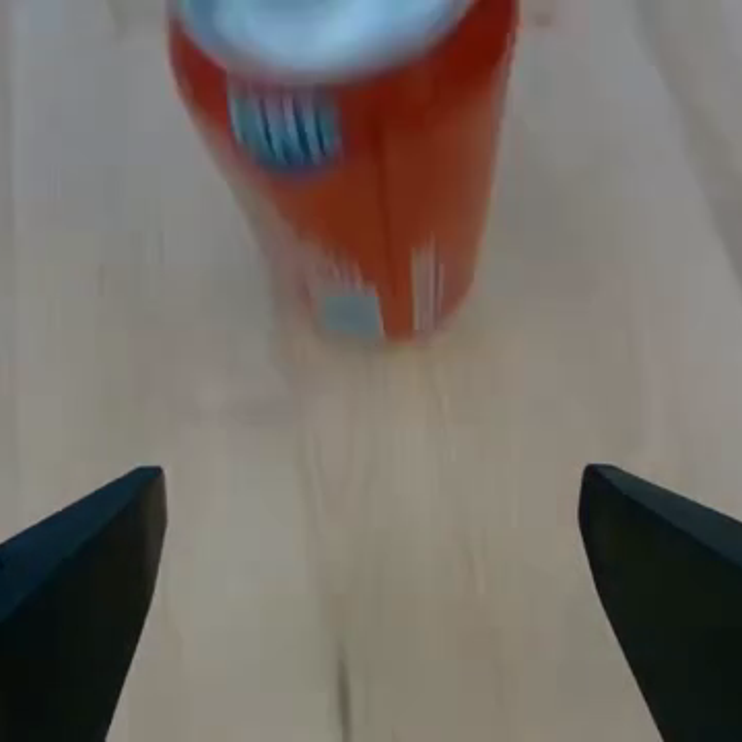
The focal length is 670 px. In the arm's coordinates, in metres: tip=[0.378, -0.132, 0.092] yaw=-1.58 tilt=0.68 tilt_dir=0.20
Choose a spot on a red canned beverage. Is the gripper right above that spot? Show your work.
Red canned beverage: at (341, 91)
Where the gripper would land: (388, 540)
Gap right in the image: about 0.000 m
Gap up in the image: about 0.061 m
Image right, in the arm's axes = (cos(yaw), sin(yaw)) = (cos(-1.58), sin(-1.58)) = (-0.009, -1.000)
Image up, in the arm's axes = (-sin(yaw), cos(yaw)) = (1.000, -0.009)
Move = gap right * image right + gap up * image up = 0.000 * (-0.009, -1.000) + 0.061 * (1.000, -0.009) = (0.061, -0.001) m
Target = tip + move = (0.378, -0.132) + (0.061, -0.001) = (0.439, -0.133) m
Distance to move = sqrt(0.061^2 + (-0.001)^2) = 0.061 m
Lined up (within 0.02 m)? 0.061 >= 0.02, so no
